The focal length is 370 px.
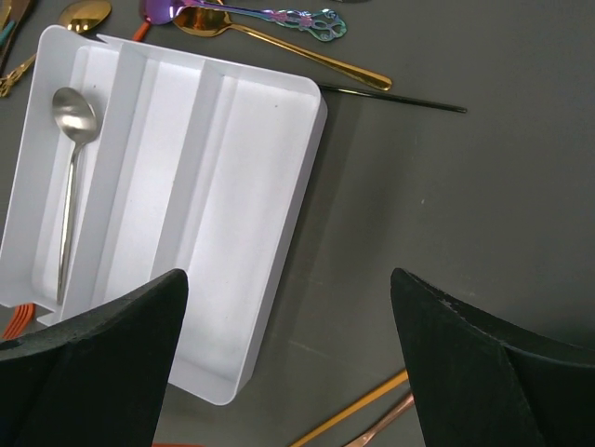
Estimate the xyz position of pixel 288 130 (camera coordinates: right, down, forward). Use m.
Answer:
(-0.007, -0.080, 0.306)

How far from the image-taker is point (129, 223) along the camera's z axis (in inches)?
13.68

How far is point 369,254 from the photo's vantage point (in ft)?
0.968

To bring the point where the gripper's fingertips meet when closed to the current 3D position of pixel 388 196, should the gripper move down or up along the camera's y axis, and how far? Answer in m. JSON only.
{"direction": "up", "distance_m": 0.044}

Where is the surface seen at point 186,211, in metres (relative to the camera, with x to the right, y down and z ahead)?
(-0.101, -0.013, 0.332)

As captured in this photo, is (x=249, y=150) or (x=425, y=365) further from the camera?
(x=249, y=150)

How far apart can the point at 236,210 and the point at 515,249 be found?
22.3 cm

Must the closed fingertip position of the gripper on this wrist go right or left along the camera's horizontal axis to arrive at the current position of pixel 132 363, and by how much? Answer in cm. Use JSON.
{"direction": "left", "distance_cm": 4.1}

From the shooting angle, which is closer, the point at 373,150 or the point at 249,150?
the point at 373,150

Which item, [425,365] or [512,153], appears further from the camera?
[512,153]

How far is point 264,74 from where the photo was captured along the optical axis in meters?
0.287

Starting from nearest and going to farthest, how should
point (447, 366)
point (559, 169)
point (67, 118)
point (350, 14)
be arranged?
point (447, 366)
point (559, 169)
point (350, 14)
point (67, 118)

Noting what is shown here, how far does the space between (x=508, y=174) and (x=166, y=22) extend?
321 mm

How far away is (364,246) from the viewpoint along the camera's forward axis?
296 millimetres

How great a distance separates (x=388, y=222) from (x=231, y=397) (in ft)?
0.620

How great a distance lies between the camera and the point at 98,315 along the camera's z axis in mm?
93

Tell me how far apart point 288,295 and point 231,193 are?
102mm

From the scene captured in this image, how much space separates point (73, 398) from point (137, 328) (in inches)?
1.13

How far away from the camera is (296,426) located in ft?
1.026

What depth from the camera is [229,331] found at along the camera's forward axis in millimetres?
325

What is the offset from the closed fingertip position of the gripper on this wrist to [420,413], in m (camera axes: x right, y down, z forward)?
(0.043, 0.040, -0.034)

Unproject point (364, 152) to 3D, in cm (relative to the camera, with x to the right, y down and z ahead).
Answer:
(5.5, -6.0, 29.5)

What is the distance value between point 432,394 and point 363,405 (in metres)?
0.216

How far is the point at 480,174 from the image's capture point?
0.897 ft

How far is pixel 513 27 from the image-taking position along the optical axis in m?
0.266

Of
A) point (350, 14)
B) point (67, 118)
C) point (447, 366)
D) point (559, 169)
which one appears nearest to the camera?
point (447, 366)

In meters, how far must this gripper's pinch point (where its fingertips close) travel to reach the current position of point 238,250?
0.178
